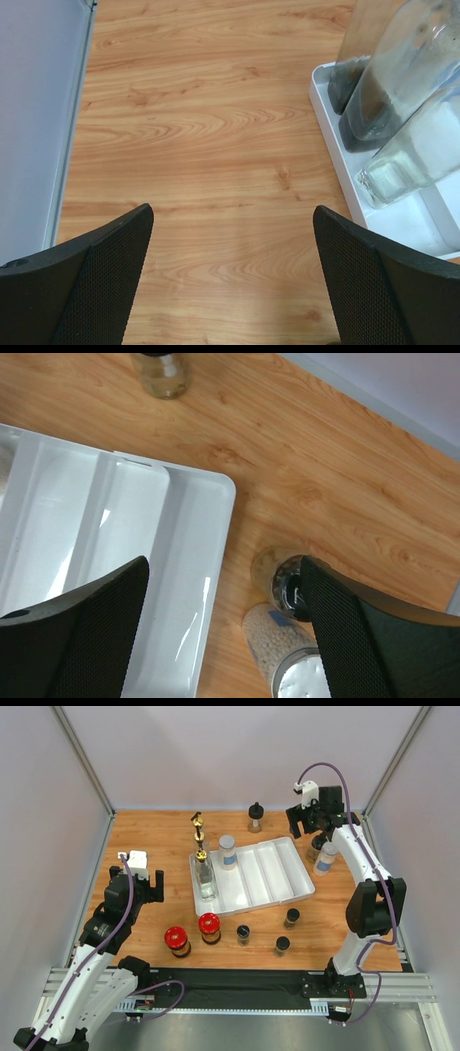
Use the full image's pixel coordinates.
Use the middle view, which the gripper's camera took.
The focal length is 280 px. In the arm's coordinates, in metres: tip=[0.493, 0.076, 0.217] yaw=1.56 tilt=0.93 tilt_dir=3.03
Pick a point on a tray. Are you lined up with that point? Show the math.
Tray: pixel (180, 533)
Going straight down, the gripper lands at: (206, 550)
Error right in the image ~ -0.030 m
Error up in the image ~ 0.021 m
Image right, in the arm's axes = (cos(yaw), sin(yaw)) = (cos(1.56), sin(1.56)) = (0.011, 1.000)
Image up, in the arm's axes = (-sin(yaw), cos(yaw)) = (-1.000, 0.011)
Move = error right * image right + error up * image up = -0.030 * (0.011, 1.000) + 0.021 * (-1.000, 0.011) = (-0.021, -0.030) m
New position = tip + move = (0.493, 0.076) + (-0.021, -0.030) = (0.472, 0.046) m
Distance to move = sqrt((-0.021)**2 + (-0.030)**2) = 0.037 m
Lined up (within 0.02 m)? 0.037 >= 0.02, so no
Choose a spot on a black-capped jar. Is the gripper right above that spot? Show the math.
Black-capped jar: pixel (277, 576)
Going straight down, the gripper lands at: (206, 550)
Error right in the image ~ 0.059 m
Error up in the image ~ -0.020 m
Image right, in the arm's axes = (cos(yaw), sin(yaw)) = (cos(1.56), sin(1.56)) = (0.011, 1.000)
Image up, in the arm's axes = (-sin(yaw), cos(yaw)) = (-1.000, 0.011)
Move = error right * image right + error up * image up = 0.059 * (0.011, 1.000) + (-0.020) * (-1.000, 0.011) = (0.021, 0.059) m
New position = tip + move = (0.493, 0.076) + (0.021, 0.059) = (0.514, 0.135) m
Distance to move = sqrt(0.021**2 + 0.059**2) = 0.063 m
Lined up (within 0.02 m)? 0.063 >= 0.02, so no
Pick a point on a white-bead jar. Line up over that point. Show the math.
White-bead jar: pixel (284, 651)
Going straight down, the gripper lands at: (206, 550)
Error right in the image ~ 0.055 m
Error up in the image ~ -0.075 m
Image right, in the arm's axes = (cos(yaw), sin(yaw)) = (cos(1.56), sin(1.56)) = (0.011, 1.000)
Image up, in the arm's axes = (-sin(yaw), cos(yaw)) = (-1.000, 0.011)
Move = error right * image right + error up * image up = 0.055 * (0.011, 1.000) + (-0.075) * (-1.000, 0.011) = (0.076, 0.054) m
New position = tip + move = (0.493, 0.076) + (0.076, 0.054) = (0.569, 0.130) m
Distance to move = sqrt(0.076**2 + 0.054**2) = 0.093 m
Lined up already (within 0.02 m)? 0.093 >= 0.02, so no
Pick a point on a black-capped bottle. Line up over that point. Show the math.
Black-capped bottle: pixel (162, 371)
Going straight down, the gripper lands at: (206, 550)
Error right in the image ~ -0.049 m
Error up in the image ~ 0.184 m
Image right, in the arm's axes = (cos(yaw), sin(yaw)) = (cos(1.56), sin(1.56)) = (0.011, 1.000)
Image up, in the arm's axes = (-sin(yaw), cos(yaw)) = (-1.000, 0.011)
Move = error right * image right + error up * image up = -0.049 * (0.011, 1.000) + 0.184 * (-1.000, 0.011) = (-0.185, -0.047) m
New position = tip + move = (0.493, 0.076) + (-0.185, -0.047) = (0.308, 0.029) m
Distance to move = sqrt((-0.185)**2 + (-0.047)**2) = 0.191 m
Lined up already (within 0.02 m)? 0.191 >= 0.02, so no
